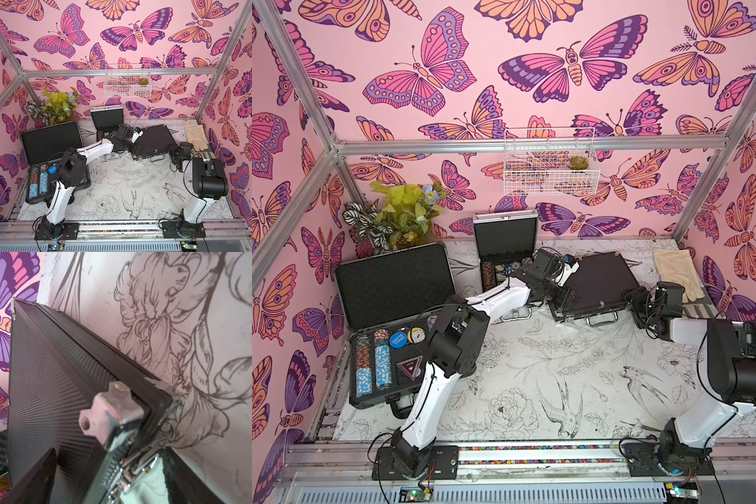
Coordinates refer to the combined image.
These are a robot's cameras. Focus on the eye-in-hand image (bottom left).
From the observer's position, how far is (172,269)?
0.099 metres

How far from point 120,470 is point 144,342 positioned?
0.277 ft

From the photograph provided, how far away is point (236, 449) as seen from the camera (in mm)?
84

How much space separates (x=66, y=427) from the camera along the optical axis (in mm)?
82

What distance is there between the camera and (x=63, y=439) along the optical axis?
0.280 ft

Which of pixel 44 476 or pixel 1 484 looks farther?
pixel 1 484

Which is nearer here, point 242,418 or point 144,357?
point 242,418

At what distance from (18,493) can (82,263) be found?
206mm

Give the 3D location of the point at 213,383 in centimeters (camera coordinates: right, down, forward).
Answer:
(5.0, 0.3, 8.9)

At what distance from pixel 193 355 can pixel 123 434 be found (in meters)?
0.065

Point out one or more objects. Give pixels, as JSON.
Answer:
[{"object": "chrome latch", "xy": [129, 472]}, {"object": "metal corner cap", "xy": [114, 413]}]

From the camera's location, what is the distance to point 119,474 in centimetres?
7.9

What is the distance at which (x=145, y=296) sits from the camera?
0.113 metres

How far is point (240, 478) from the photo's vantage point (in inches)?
3.31

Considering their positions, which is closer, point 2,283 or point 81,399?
point 81,399

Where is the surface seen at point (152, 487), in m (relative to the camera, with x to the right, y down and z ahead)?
(0.021, 0.083, 0.120)

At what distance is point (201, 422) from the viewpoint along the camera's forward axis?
94mm

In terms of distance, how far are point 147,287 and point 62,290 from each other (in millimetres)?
150
